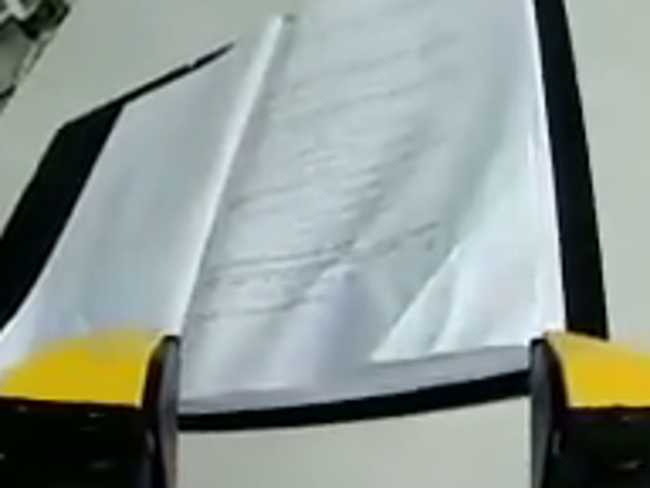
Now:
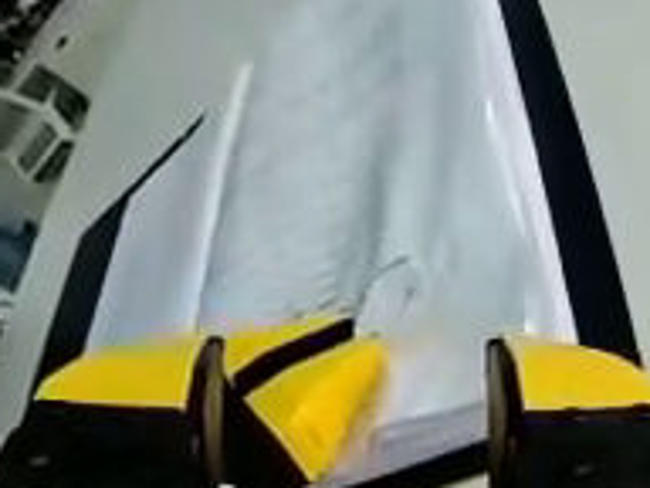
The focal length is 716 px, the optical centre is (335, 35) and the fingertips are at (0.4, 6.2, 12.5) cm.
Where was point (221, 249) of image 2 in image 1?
[240, 181]
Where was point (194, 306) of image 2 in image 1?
[207, 224]
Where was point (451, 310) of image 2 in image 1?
[469, 278]
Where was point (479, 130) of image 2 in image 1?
[510, 145]
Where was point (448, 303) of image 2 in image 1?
[467, 273]
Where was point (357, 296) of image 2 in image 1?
[375, 248]
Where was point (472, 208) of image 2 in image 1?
[497, 205]
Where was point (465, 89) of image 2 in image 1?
[502, 108]
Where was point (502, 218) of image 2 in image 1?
[522, 219]
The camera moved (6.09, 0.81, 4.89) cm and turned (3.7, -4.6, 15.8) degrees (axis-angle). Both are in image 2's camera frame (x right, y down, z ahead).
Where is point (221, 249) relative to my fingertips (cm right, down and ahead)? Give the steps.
Same point in image 1: (240, 181)
Lens distortion: small
With the camera's turn undone = (240, 181) rotated by (-3.7, 4.6, -15.8) degrees = (346, 241)
Disparity in x = 346 - 221 = 125 px
Pixels from centre = 346 - 335 = 11 px
Depth = (focal length · move right - pixels from centre · move ahead) / disparity = (716 · 6.09 - 11 · 4.89) / 125 = (4360.44 - 53.79) / 125 = 4306.65 / 125 = 34.5 cm
Right of the camera ≈ -5.7 cm
Down from the camera ≈ 10.7 cm
Offset = (right, down, depth) - fingertips = (-5.7, 10.7, 34.5) - (0.4, 6.2, 12.5) = (-6.1, 4.5, 22.0) cm
Between the fingers? no
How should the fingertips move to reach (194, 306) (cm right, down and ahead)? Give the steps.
Same point in image 1: (207, 224)
Lens distortion: significant, but it mostly cancels in the depth
With the camera's turn undone = (207, 224) rotated by (-3.7, 4.6, -15.8) degrees = (326, 292)
Disparity in x = 326 - 194 = 132 px
Pixels from centre = 326 - 335 = -9 px
Depth = (focal length · move right - pixels from centre · move ahead) / disparity = (716 · 6.09 - (-9) · 4.89) / 132 = (4360.44 - (-44.01)) / 132 = 4404.45 / 132 = 33.4 cm
Right of the camera ≈ -7.0 cm
Down from the camera ≈ 13.5 cm
Offset = (right, down, depth) - fingertips = (-7.0, 13.5, 33.4) - (0.4, 6.2, 12.5) = (-7.4, 7.3, 20.9) cm
Between the fingers? no
